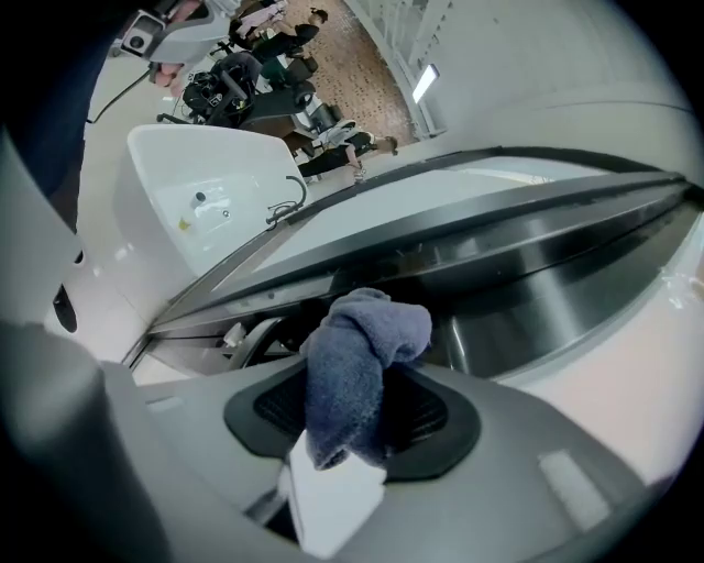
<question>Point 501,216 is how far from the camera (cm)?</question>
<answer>approximately 13.1 cm</answer>
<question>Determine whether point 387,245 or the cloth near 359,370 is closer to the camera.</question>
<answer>the cloth near 359,370</answer>
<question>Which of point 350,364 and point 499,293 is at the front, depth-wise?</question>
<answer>point 350,364</answer>
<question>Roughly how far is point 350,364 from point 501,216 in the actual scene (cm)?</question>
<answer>approximately 19.4 cm</answer>
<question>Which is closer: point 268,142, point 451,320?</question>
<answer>point 451,320</answer>
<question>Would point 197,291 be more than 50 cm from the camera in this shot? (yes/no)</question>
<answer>yes</answer>
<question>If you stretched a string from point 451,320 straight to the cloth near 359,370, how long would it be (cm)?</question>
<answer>approximately 8.6 cm</answer>
